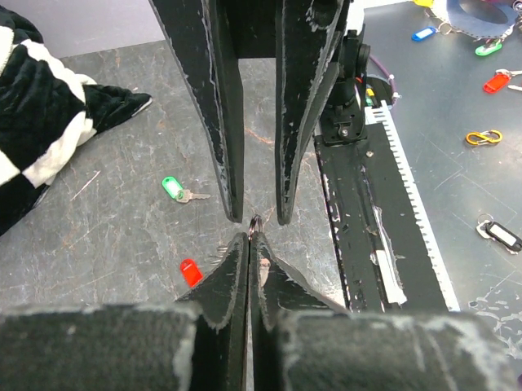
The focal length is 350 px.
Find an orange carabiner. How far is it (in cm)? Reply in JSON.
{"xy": [489, 138], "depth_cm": 52.8}
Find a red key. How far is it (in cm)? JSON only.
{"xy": [192, 274], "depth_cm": 48.1}
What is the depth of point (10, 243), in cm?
55.4
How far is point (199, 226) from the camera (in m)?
0.525
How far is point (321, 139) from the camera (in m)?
0.575
